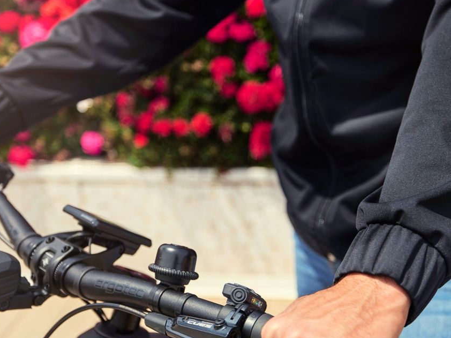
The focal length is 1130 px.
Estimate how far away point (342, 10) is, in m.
1.227
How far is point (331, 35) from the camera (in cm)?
124.8
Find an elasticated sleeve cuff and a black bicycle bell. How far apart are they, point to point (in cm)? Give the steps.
Elasticated sleeve cuff: at (397, 261), depth ≈ 94.6 cm
Black bicycle bell: at (174, 265), depth ≈ 103.5 cm
Difference across the image ≈ 18.5 cm
Depth difference = 103.5 − 94.6 = 8.9 cm
Distance = √(difference across the image² + depth difference²) = √(18.5² + 8.9²) = 20.5 cm
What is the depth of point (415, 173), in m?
0.998
